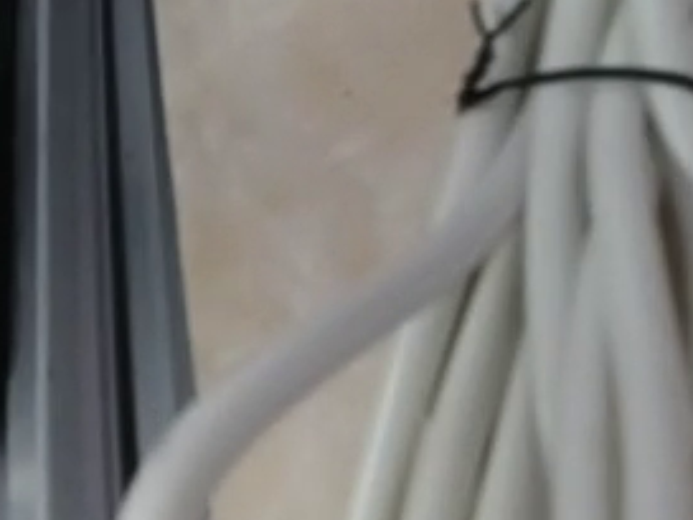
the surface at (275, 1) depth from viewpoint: 248 mm
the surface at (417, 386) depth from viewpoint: 164 mm
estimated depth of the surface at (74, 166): 264 mm
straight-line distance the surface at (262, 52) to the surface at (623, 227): 116 mm
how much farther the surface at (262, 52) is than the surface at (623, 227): 100 mm
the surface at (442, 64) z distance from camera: 214 mm
